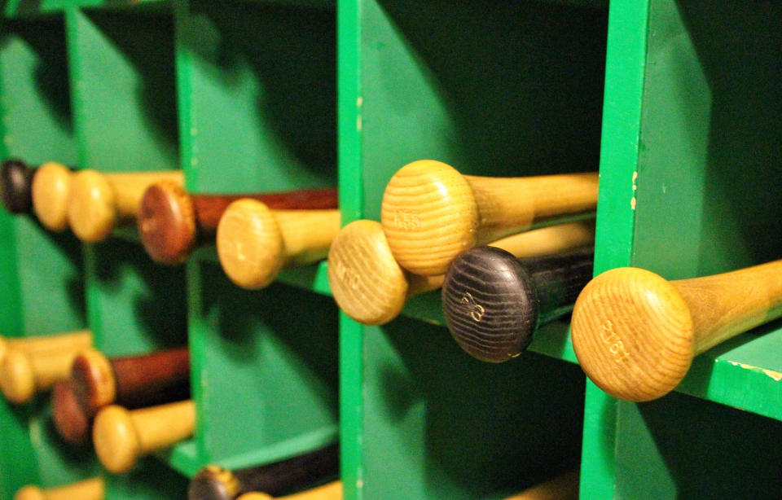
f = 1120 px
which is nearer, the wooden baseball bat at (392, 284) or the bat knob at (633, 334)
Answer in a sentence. Looking at the wooden baseball bat at (392, 284) and the bat knob at (633, 334), the camera sits closer to the bat knob.
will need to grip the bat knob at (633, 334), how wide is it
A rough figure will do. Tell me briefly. In reality, the bat knob at (633, 334) is 5 cm wide.
